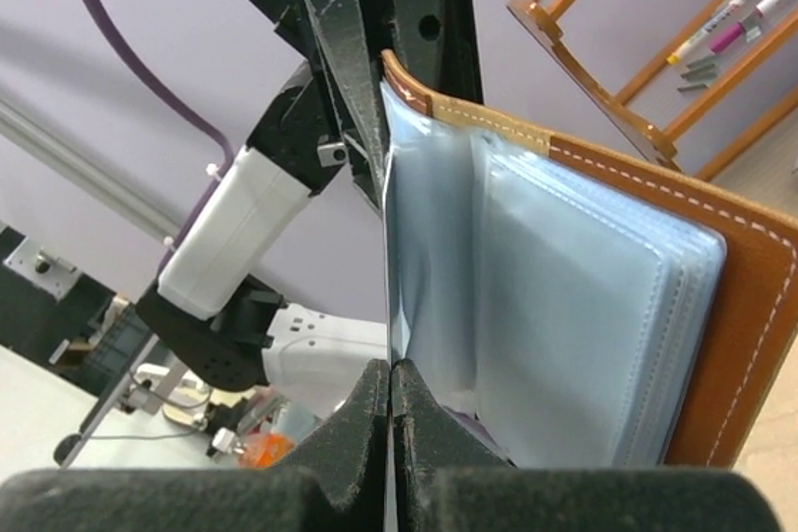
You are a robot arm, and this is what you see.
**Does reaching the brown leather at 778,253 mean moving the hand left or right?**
Right.

